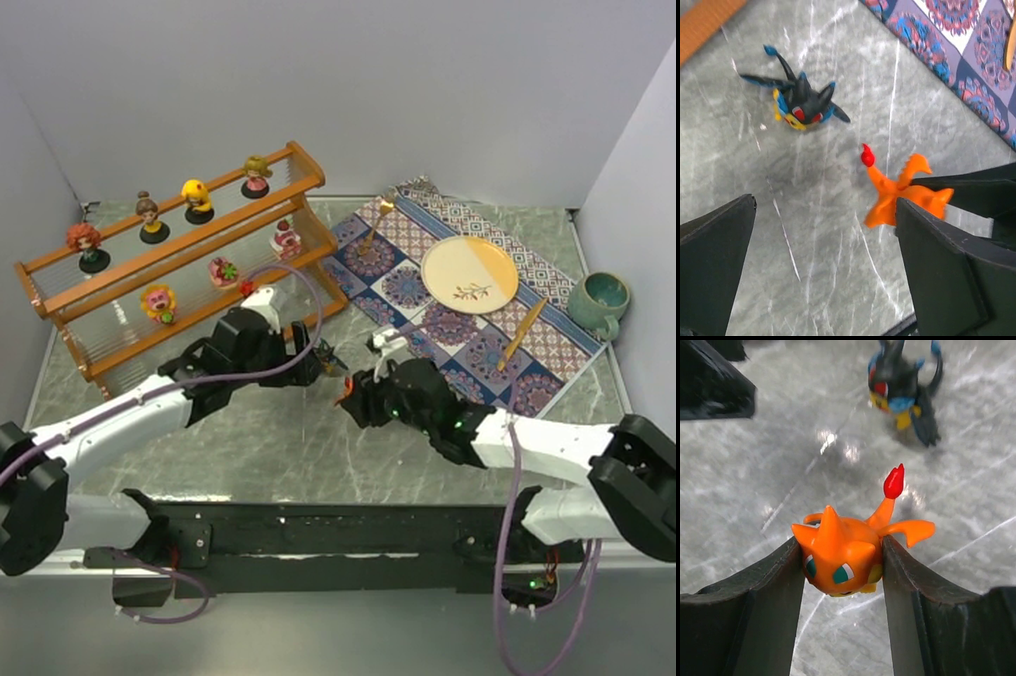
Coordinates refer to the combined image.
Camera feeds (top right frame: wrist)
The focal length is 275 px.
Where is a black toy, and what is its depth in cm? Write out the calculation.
Pixel: (802, 104)
Endpoints: (782, 119), (806, 77)
Size in pixels = √((806 - 782)² + (119 - 77)²) = 48 px
Real size ≈ 3.8 cm
Depth = focal length × real size / size in pixels = 275 × 3.8 / 48 = 21.8 cm
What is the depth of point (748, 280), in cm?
24.0
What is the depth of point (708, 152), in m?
0.22
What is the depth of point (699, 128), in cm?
21.9
